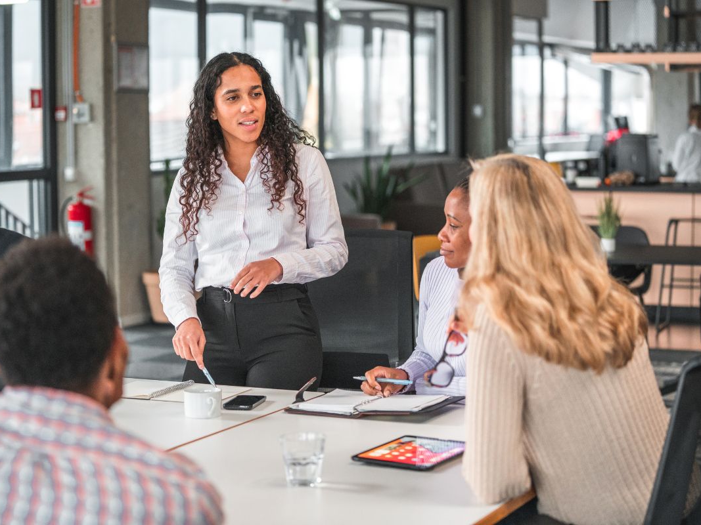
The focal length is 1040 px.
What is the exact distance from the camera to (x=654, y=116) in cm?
1459

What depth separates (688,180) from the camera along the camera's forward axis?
1080cm

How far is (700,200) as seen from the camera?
7.96m

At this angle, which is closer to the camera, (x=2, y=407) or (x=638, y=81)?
(x=2, y=407)

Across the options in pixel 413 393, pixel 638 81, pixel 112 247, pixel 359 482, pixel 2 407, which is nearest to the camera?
pixel 2 407

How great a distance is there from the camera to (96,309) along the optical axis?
44.2 inches

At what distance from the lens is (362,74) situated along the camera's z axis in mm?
11175

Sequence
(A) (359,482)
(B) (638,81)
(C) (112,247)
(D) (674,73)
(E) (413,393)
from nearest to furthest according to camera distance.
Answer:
1. (A) (359,482)
2. (E) (413,393)
3. (C) (112,247)
4. (D) (674,73)
5. (B) (638,81)

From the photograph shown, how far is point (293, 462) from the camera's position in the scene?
1.86m

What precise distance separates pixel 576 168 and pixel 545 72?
6.09 metres

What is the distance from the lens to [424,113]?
12547 millimetres

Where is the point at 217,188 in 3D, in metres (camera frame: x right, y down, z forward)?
(-0.38, -0.21, 2.95)

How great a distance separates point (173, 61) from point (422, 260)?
4.43 m

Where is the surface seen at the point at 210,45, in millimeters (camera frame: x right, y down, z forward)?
(-1179, -1830, 8763)

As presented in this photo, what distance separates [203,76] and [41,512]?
2100mm

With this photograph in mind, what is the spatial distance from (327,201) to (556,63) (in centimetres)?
1333

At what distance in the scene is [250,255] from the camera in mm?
2900

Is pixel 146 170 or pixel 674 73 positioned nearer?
pixel 146 170

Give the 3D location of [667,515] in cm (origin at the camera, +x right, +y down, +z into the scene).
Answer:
(58, 46, 191)

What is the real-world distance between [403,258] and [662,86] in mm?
11943

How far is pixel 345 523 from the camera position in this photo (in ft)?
5.50

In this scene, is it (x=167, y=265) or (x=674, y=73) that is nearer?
(x=167, y=265)

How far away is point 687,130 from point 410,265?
11802 mm
